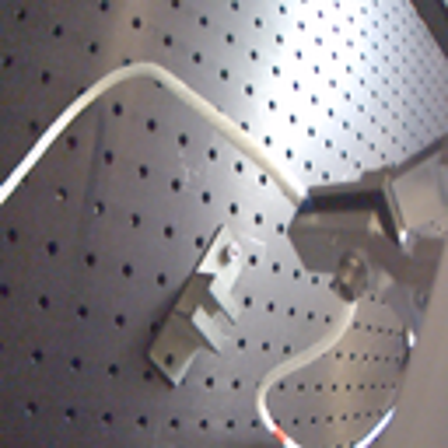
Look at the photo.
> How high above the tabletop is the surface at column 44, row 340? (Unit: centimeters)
about 0cm
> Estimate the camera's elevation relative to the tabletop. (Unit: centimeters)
about 22cm
